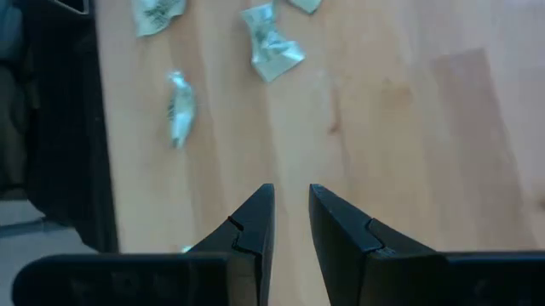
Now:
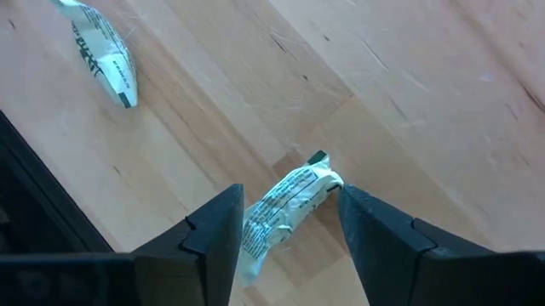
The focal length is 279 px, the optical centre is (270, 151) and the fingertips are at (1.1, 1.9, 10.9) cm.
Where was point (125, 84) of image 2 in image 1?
[181, 134]
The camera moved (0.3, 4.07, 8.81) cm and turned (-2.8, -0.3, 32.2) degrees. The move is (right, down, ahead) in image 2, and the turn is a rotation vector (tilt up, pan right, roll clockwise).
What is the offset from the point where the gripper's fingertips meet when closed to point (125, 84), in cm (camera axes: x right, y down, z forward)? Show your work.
Match in image 1: (181, 134)
Lens distortion: small
With the camera's turn undone = (181, 134) rotated by (2.8, 0.3, -32.2) degrees = (183, 171)
Disparity in y = 171 - 84 = 87 px
Pixels from centre = 171 - 151 = 20 px
Depth = (focal length × move down - pixels from centre × move ahead) / disparity = (279 × 4.07 - 20 × 8.81) / 87 = (1135.53 - 176.2) / 87 = 959.33 / 87 = 11.0 cm
Right of the camera = (x - centre x) × depth / focal length = (125 - 270) × 11.0 / 279 = -5.7 cm
Down from the camera = (y - centre y) × depth / focal length = (84 - 151) × 11.0 / 279 = -2.6 cm
Offset = (right, down, depth) - fingertips = (-5.7, -2.6, 11.0) - (1.1, 1.9, 10.9) = (-6.8, -4.5, 0.1) cm
Would the fingertips close on that exact spot? no
